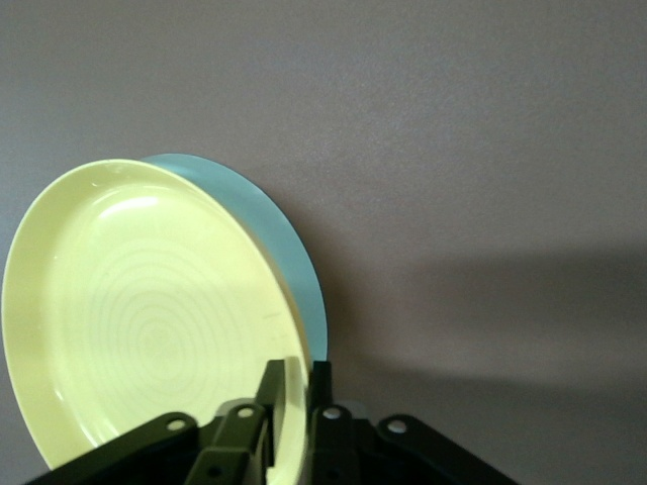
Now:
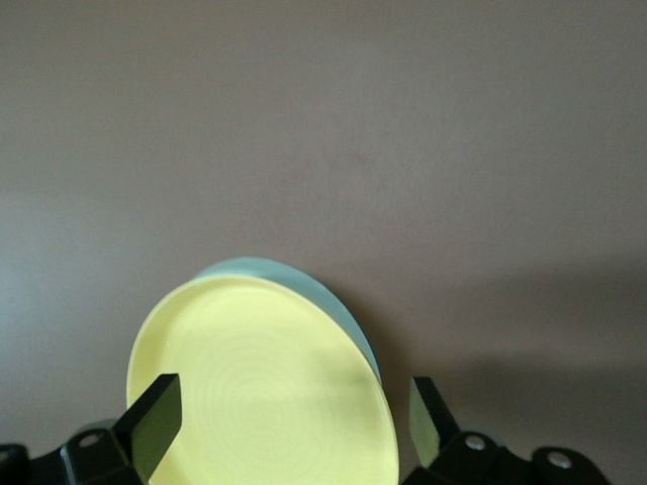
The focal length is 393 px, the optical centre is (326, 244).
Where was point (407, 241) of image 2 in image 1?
[368, 132]
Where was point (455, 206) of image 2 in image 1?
[433, 84]
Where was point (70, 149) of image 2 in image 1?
out of view
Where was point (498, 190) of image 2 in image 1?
[492, 61]
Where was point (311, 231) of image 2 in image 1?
[248, 120]
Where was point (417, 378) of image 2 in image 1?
on the gripper
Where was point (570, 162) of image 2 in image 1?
[595, 18]
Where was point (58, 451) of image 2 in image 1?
on the gripper
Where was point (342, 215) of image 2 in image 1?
[287, 98]
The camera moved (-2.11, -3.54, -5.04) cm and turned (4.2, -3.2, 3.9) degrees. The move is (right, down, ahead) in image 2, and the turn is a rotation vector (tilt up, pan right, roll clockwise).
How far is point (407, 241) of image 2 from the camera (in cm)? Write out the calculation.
Match in image 1: (368, 132)
Lens distortion: small
Without the rotation = (368, 132) rotated by (-4.2, 3.2, -3.9) degrees = (383, 159)
Parallax in y = 159 - 241 = -82 px
Pixels from centre = 159 - 244 = -85 px
Depth = (focal length * move down - pixels from centre * move ahead) / parallax = (393 * (-3.54) - (-85) * (-5.04)) / (-82) = (-1391.22 - 428.4) / (-82) = -1819.62 / (-82) = 22.2 cm
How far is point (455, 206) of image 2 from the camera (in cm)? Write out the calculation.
Match in image 1: (433, 84)
Lens distortion: small
Without the rotation = (433, 84) rotated by (-4.2, 3.2, -3.9) degrees = (444, 107)
Parallax in y = 107 - 206 = -99 px
Pixels from centre = 107 - 244 = -137 px
Depth = (focal length * move down - pixels from centre * move ahead) / parallax = (393 * (-3.54) - (-137) * (-5.04)) / (-99) = (-1391.22 - 690.48) / (-99) = -2081.7 / (-99) = 21.0 cm
